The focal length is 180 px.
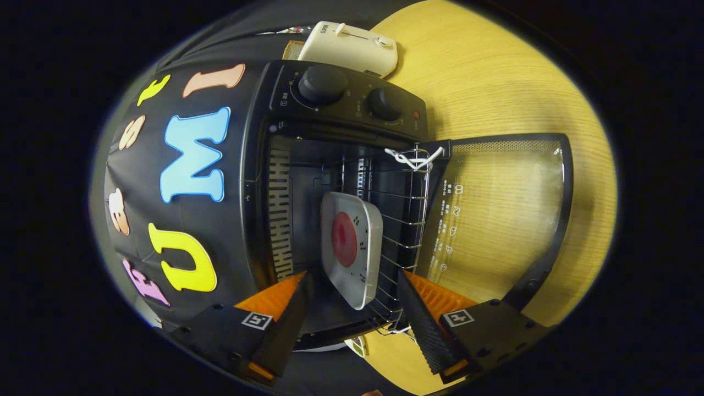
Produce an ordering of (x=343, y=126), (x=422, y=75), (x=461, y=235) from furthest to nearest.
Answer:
(x=422, y=75) > (x=461, y=235) > (x=343, y=126)

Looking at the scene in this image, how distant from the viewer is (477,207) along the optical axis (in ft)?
0.46

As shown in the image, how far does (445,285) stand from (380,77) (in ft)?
1.16

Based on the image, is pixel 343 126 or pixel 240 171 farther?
pixel 343 126

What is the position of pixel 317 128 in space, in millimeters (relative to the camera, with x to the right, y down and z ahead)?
(-29, -61, 119)

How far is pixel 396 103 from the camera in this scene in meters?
0.13

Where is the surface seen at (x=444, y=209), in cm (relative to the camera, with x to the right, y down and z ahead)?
(9.1, 1.0, 16.9)

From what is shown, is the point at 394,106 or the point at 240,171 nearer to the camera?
the point at 240,171

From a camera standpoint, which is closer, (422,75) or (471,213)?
(471,213)

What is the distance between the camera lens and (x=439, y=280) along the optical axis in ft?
0.53

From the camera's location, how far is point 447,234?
16.4 centimetres

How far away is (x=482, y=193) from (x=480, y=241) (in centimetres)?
5.2

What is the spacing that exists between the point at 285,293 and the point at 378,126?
0.16 meters

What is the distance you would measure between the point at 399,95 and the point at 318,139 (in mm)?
89

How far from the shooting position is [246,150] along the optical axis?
99 mm

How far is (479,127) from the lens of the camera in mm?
131

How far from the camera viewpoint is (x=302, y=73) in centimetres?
9.8

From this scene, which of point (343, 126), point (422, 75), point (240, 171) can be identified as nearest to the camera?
point (240, 171)

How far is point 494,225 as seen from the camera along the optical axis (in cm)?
12.3

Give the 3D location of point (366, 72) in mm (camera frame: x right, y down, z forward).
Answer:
(15, -239, 212)

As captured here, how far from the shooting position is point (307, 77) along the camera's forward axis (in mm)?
92

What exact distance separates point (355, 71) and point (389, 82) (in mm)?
39

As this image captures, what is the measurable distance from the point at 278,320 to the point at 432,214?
0.18 meters
